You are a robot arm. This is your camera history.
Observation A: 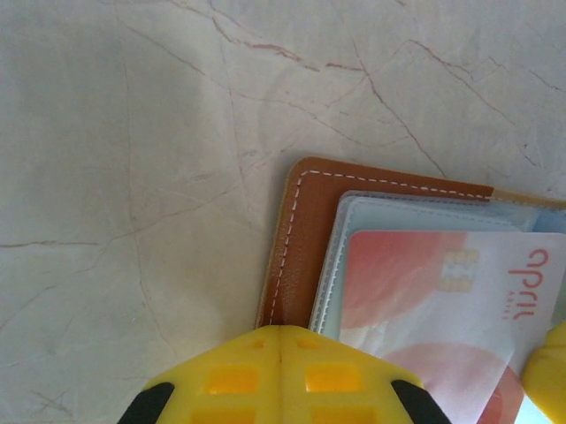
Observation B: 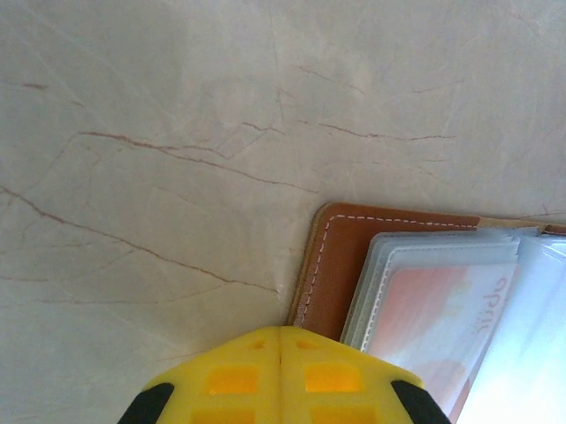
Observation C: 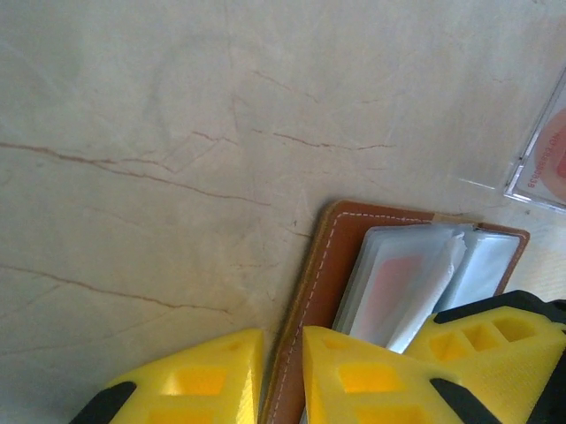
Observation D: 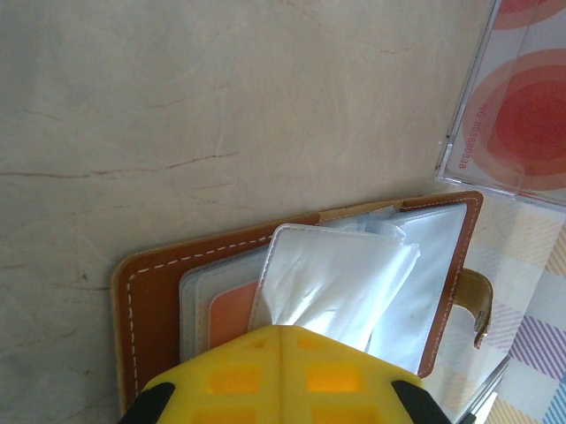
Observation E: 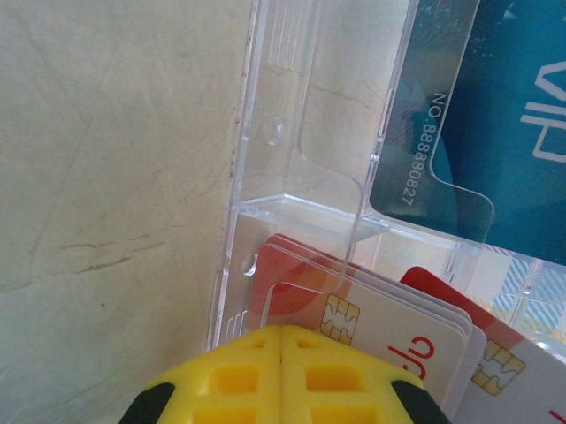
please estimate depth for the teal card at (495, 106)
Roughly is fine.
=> 8 centimeters.
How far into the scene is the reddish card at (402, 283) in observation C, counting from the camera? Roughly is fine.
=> 11 centimeters.
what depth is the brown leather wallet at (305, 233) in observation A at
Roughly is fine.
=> 8 centimeters.
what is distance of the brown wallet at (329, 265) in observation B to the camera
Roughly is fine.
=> 9 centimeters.
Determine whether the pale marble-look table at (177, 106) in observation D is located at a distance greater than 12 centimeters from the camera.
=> No.
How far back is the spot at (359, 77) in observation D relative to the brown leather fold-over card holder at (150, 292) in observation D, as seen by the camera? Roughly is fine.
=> 3 centimeters.
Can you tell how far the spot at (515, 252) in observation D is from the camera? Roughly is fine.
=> 35 centimeters.
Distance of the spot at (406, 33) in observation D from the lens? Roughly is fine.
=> 11 centimeters.
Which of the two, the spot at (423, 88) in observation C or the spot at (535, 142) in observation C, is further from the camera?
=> The spot at (535, 142) in observation C.
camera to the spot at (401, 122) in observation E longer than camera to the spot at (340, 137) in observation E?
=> No.
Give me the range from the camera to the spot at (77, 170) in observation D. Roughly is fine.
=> 6 centimeters.
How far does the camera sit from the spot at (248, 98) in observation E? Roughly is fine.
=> 8 centimeters.
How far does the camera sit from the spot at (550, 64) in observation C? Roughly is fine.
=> 15 centimeters.
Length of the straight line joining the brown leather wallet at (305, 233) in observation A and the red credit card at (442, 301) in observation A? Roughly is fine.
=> 4 centimeters.
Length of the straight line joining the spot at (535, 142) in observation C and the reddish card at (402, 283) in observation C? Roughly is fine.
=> 12 centimeters.
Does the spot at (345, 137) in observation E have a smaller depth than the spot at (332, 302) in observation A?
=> No.
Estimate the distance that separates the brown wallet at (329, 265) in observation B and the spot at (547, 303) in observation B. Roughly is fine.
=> 11 centimeters.
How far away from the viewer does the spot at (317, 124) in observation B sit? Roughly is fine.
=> 8 centimeters.
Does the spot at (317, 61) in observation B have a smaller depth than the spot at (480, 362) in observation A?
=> Yes.
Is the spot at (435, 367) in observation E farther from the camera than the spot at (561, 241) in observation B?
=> No.
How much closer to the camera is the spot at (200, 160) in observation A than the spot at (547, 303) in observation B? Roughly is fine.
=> 7 centimeters.
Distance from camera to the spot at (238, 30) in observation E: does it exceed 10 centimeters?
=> No.
